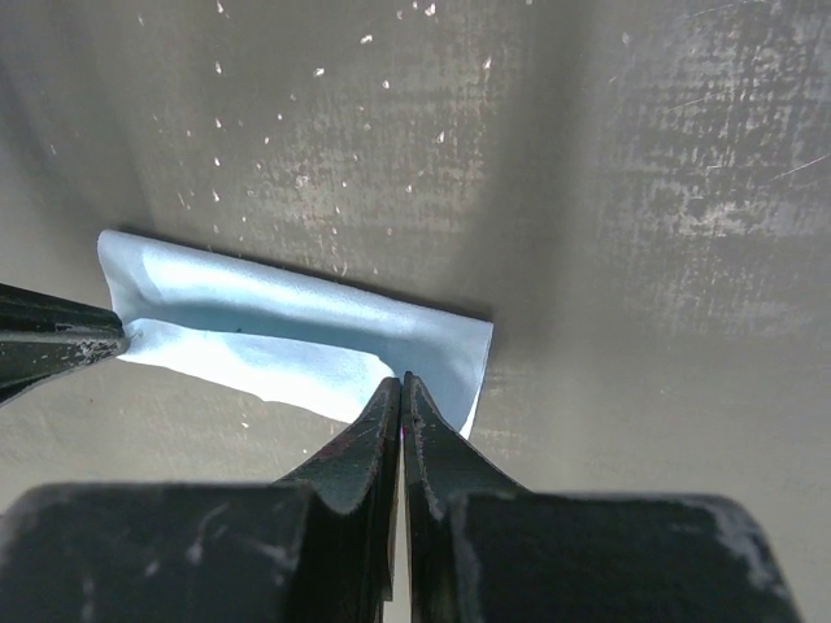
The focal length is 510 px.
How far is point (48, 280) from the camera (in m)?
0.211
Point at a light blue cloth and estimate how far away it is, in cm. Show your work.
Location: (281, 336)
Edge pixels: (110, 292), (480, 389)
Size in pixels = √((480 - 110)² + (389 - 292)²) = 383 px
True size ≈ 14.0 cm
Distance from the camera = focal length · true size / size in pixels = 510 · 14.0 / 383 = 18.6 cm
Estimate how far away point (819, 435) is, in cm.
14.4
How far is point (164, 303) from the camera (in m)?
0.186
